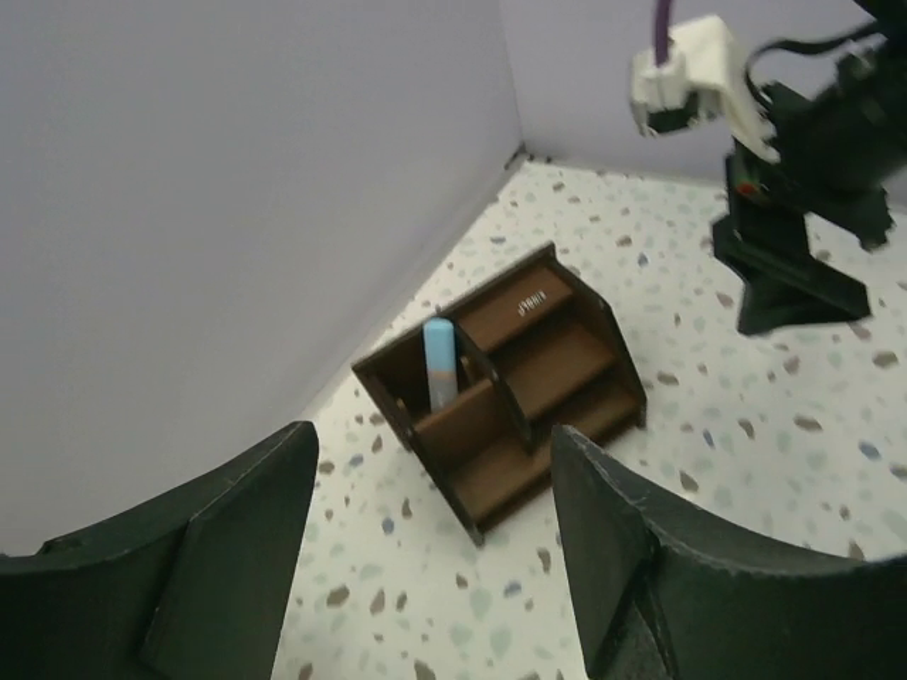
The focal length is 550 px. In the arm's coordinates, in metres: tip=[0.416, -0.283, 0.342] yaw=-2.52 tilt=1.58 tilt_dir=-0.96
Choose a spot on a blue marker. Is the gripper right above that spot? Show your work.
Blue marker: at (440, 339)
Spot straight below the gripper: below the image
Error right in the image ~ -0.056 m
Error up in the image ~ 0.211 m
Image right, in the arm's axes = (cos(yaw), sin(yaw)) = (cos(-2.52), sin(-2.52)) = (-0.813, -0.582)
Image up, in the arm's axes = (-sin(yaw), cos(yaw)) = (0.582, -0.813)
Move = error right * image right + error up * image up = -0.056 * (-0.813, -0.582) + 0.211 * (0.582, -0.813) = (0.168, -0.139) m
Target = tip + move = (0.416, -0.283) + (0.168, -0.139) = (0.584, -0.422) m
Distance to move = sqrt(0.168**2 + (-0.139)**2) = 0.218 m
Lined up (within 0.02 m)? 0.218 >= 0.02, so no
